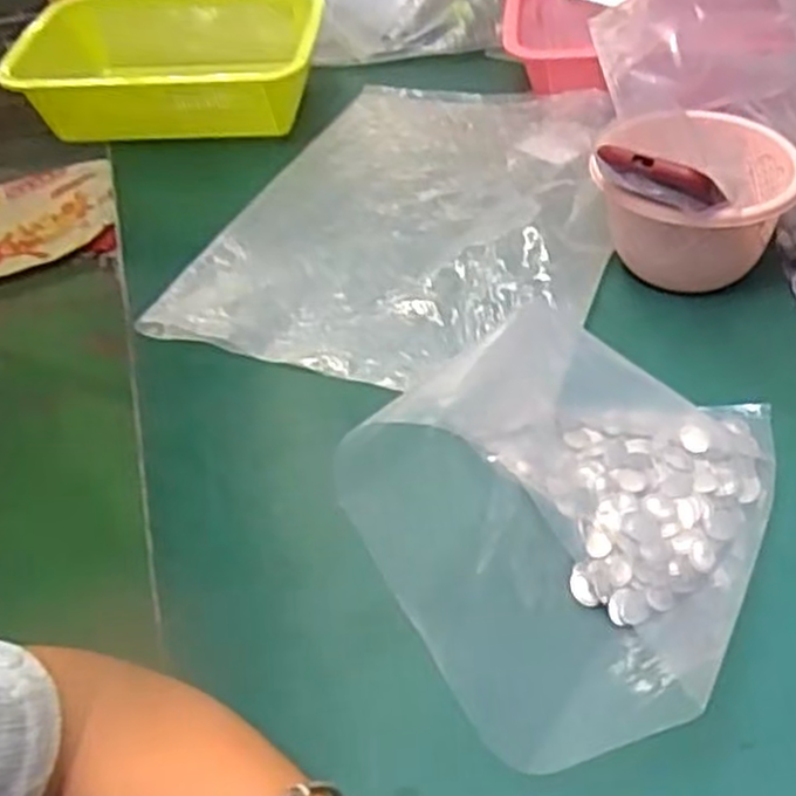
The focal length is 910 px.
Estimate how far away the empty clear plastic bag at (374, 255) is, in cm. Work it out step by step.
Edges: (149, 306), (586, 318)
Actual size ~ 35.6 cm
Size in pixels = sqrt((586 - 149)**2 + (318 - 306)**2) = 437 px
Distance = focal length * actual size / size in pixels = 910 * 35.6 / 437 = 74.1 cm
